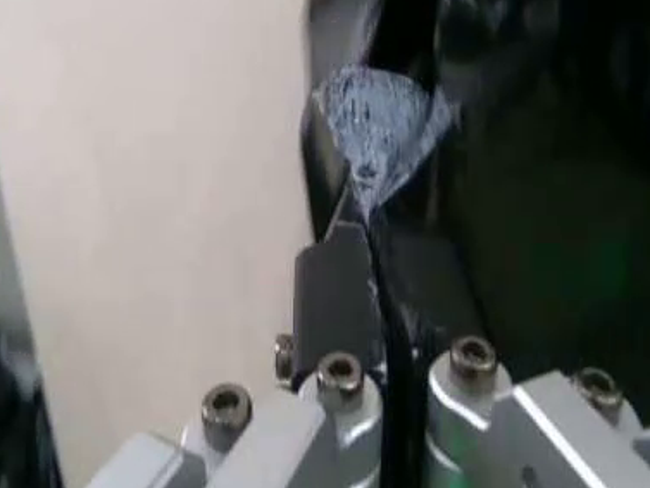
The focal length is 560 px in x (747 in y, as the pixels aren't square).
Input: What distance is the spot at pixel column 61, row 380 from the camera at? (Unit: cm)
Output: 70.3
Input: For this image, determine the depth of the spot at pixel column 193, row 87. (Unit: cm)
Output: 49.8
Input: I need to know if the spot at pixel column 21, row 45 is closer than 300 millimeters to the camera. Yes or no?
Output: no
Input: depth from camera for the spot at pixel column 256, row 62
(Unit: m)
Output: 0.463
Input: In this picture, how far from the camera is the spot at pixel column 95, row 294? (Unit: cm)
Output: 63.1
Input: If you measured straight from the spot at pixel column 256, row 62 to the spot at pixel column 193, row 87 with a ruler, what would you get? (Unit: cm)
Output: 7.1
